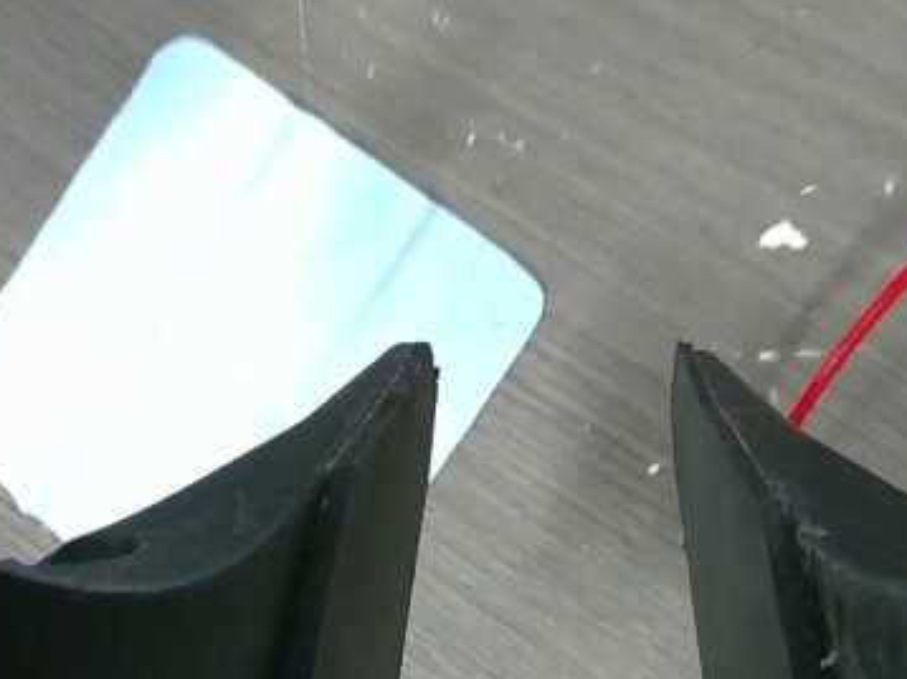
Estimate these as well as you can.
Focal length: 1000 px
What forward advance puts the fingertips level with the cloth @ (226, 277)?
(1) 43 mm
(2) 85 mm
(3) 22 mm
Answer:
(2) 85 mm
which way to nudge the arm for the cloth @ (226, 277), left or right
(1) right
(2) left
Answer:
(2) left
